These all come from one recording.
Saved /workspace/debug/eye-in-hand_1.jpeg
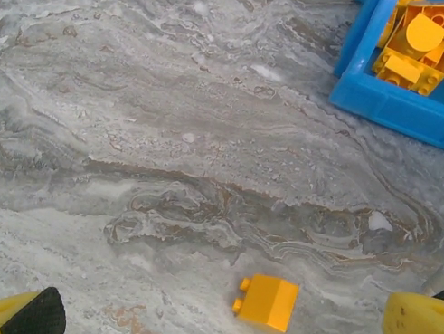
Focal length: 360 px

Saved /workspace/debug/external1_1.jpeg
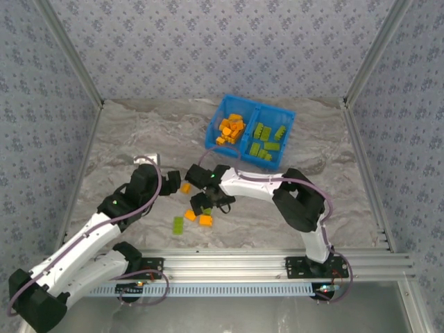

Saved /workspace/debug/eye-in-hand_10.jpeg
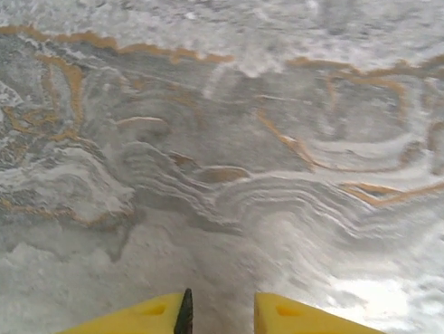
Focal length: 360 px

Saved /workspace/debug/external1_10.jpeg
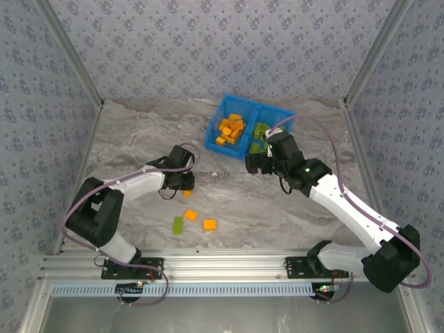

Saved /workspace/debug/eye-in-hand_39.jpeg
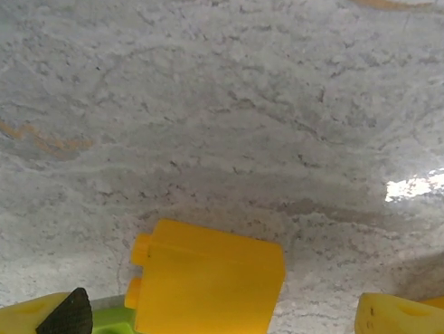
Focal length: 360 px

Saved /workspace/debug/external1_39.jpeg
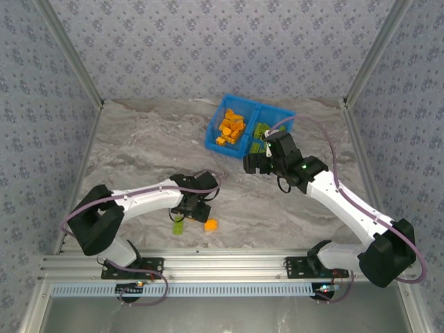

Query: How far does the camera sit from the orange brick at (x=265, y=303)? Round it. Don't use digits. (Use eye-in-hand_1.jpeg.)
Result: Twenty-three centimetres
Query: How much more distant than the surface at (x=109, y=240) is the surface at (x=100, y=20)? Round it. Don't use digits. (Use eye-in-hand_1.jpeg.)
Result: Ten centimetres
